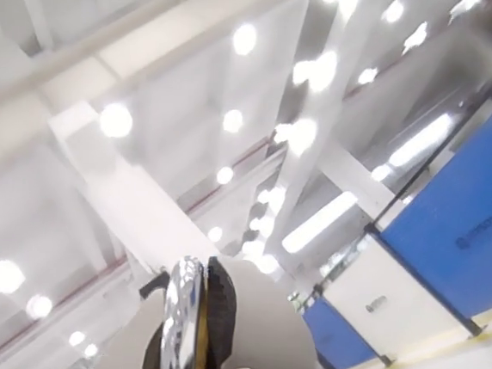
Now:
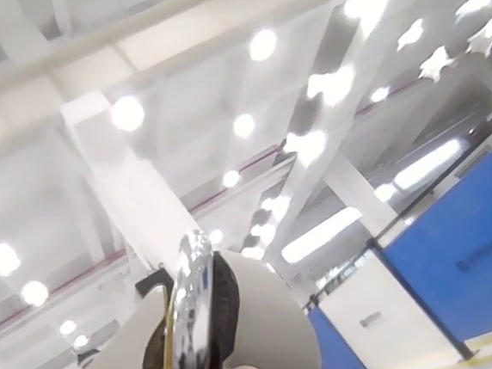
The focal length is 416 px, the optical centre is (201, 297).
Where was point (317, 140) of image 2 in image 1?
[308, 128]
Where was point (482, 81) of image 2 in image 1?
[467, 51]
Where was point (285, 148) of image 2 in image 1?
[276, 139]
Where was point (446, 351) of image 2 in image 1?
[455, 329]
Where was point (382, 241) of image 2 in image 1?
[381, 223]
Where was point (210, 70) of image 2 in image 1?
[193, 70]
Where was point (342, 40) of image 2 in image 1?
[323, 26]
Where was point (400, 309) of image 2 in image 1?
[404, 290]
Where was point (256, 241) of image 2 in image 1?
[256, 234]
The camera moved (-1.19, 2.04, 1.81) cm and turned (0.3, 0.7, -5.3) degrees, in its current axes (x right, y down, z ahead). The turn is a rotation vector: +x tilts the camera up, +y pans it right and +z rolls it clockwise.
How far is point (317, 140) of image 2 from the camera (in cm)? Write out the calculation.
Same point in image 1: (308, 128)
Lens distortion: small
Corrected for the turn = (308, 128) rotated by (-0.3, -0.7, 5.3) degrees = (317, 141)
Parallax in y = 141 - 140 = 1 px, too small to triangulate
Depth ≈ 621.3 cm
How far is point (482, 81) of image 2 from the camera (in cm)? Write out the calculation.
Same point in image 1: (467, 51)
Lens distortion: too large to triangulate
Depth ≈ 672.8 cm
